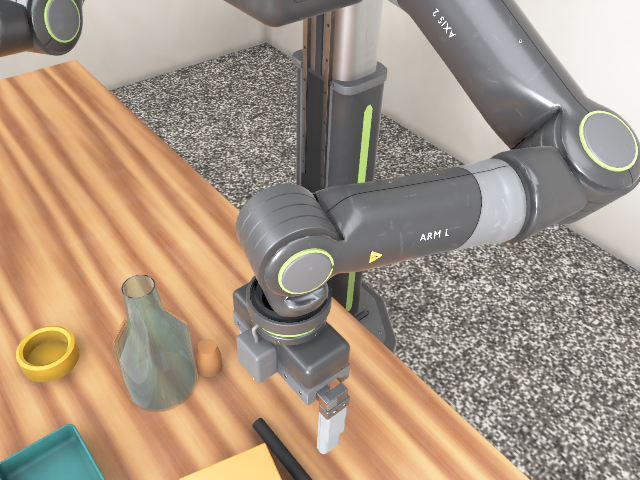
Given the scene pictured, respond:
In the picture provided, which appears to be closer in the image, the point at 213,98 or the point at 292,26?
the point at 213,98

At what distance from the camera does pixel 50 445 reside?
691 millimetres

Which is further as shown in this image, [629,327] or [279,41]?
[279,41]

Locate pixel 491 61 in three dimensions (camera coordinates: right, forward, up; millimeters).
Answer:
(155, 537, 161)

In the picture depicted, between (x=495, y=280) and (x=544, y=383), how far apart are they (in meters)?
0.398

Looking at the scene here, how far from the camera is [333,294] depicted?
1.362 m

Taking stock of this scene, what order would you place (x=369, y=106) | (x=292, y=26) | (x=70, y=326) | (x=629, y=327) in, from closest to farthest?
1. (x=70, y=326)
2. (x=369, y=106)
3. (x=629, y=327)
4. (x=292, y=26)

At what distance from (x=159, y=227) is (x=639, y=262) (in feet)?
5.498

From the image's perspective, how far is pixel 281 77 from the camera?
2.926 metres

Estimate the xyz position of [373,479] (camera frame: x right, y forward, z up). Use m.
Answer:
(0.062, 0.686, -0.276)

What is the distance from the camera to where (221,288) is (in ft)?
2.937

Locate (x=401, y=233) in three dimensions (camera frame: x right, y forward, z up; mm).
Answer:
(61, 443, 5)

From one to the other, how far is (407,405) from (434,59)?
6.071 ft

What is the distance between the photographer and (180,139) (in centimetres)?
249.9

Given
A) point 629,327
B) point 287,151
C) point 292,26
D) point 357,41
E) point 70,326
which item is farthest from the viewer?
point 292,26

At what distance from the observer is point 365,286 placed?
61.51 inches

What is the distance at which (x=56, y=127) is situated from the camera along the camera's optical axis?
120.1 cm

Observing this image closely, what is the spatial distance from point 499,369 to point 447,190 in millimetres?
1365

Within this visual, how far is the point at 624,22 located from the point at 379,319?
112.3 centimetres

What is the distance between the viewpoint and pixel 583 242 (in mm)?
2107

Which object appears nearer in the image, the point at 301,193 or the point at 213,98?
the point at 301,193

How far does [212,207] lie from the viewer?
103.3 centimetres

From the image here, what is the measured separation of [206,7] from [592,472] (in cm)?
250.9
